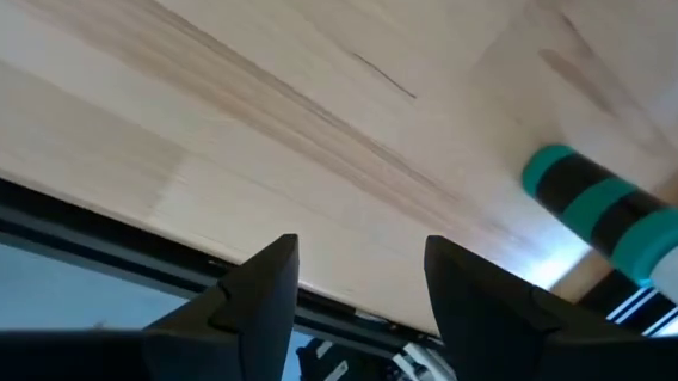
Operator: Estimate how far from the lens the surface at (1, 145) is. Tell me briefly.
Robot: The surface at (1, 145) lies at roughly 147mm from the camera.
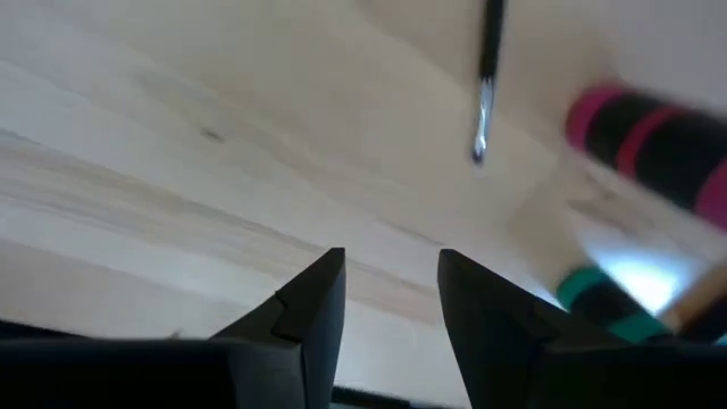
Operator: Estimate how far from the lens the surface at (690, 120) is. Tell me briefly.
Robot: The surface at (690, 120) lies at roughly 123mm from the camera.
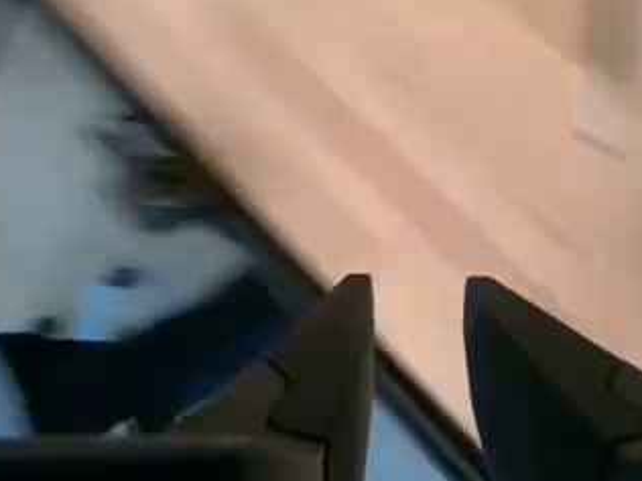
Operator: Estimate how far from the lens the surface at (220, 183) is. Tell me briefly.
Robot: The surface at (220, 183) lies at roughly 430mm from the camera.
